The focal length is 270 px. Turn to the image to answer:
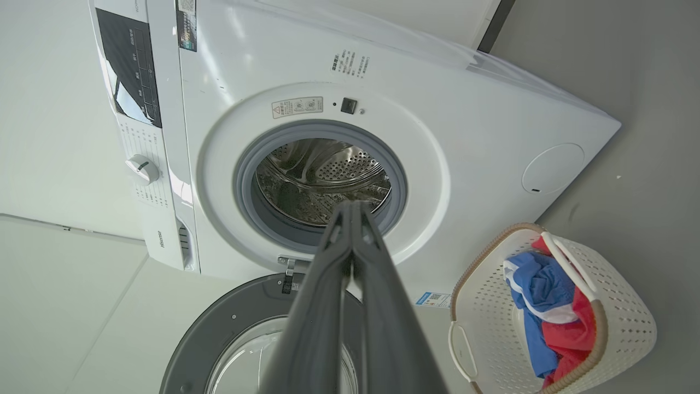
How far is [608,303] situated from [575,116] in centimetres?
28.3

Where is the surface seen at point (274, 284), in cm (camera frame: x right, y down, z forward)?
(-16.5, 20.2, 61.6)

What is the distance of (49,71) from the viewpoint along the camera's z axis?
0.878 metres

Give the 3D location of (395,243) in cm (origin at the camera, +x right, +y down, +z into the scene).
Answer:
(11.0, 11.0, 62.5)

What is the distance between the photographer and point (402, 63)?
14.33 inches

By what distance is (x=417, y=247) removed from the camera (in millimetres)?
614

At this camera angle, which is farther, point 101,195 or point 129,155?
point 101,195

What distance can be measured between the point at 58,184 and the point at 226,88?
4.683ft

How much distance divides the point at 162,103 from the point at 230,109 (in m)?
0.103

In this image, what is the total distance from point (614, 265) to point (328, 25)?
585 mm

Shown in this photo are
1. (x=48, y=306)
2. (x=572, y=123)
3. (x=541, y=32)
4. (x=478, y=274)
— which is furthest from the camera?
(x=48, y=306)

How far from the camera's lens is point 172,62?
36.3cm

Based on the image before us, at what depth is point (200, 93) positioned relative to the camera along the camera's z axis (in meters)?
0.388

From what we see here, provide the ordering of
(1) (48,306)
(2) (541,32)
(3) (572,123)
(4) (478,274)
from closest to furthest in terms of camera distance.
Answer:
(3) (572,123) → (4) (478,274) → (2) (541,32) → (1) (48,306)

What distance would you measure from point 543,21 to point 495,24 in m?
0.180

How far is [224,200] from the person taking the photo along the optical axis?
531mm

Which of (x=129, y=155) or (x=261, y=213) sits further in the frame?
(x=261, y=213)

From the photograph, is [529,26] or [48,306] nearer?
[529,26]

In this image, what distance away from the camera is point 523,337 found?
22.31 inches

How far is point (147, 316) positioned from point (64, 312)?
1.090 feet

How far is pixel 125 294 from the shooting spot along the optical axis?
1182 millimetres

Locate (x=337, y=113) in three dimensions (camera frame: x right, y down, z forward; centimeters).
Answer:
(-1.6, -13.0, 42.9)

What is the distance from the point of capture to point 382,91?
0.386 metres
